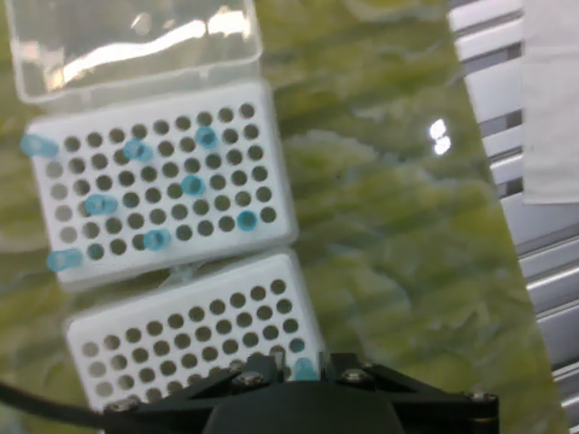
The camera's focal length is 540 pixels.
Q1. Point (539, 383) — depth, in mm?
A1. 337 mm

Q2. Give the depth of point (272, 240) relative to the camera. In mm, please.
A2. 271 mm

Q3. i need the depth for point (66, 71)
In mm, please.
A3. 317 mm

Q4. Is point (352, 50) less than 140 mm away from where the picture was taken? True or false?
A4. false

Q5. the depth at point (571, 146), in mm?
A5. 333 mm

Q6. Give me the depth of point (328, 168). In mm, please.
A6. 326 mm

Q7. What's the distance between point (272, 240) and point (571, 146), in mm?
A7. 202 mm

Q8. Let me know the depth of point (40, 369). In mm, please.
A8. 322 mm

